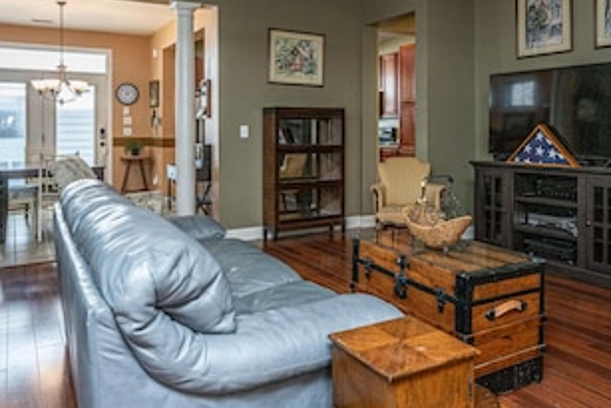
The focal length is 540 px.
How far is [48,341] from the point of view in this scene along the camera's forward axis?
302cm

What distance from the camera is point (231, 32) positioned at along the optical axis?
5.39 meters

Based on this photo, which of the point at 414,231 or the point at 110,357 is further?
the point at 414,231

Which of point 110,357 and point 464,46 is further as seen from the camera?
point 464,46

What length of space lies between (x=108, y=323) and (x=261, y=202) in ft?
14.5

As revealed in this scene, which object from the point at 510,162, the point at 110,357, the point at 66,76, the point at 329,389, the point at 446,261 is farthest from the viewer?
the point at 66,76

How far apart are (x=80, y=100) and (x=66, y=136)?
61 centimetres

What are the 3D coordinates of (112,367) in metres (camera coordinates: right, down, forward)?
(-0.45, 0.38, 1.35)

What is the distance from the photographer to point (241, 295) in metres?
2.38

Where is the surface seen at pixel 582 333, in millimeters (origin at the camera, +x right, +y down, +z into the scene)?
(1525, 697, 3002)

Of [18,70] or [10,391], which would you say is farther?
[18,70]

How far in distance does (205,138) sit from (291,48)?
4.59 ft

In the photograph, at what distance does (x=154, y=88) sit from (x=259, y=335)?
791 cm

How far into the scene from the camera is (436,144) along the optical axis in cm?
527

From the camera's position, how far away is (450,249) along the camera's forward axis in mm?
2630

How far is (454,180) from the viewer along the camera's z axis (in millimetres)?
5417

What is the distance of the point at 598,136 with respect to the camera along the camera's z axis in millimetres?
4040

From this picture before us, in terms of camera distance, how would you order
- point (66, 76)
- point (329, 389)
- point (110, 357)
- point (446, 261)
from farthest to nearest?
1. point (66, 76)
2. point (446, 261)
3. point (329, 389)
4. point (110, 357)

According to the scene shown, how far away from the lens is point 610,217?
3.78 m

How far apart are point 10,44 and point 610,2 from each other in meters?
7.90

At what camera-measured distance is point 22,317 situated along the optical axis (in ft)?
11.1

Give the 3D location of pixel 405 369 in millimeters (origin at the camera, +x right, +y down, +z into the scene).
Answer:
(219, 353, 1214)

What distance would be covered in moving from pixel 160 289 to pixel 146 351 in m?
0.14
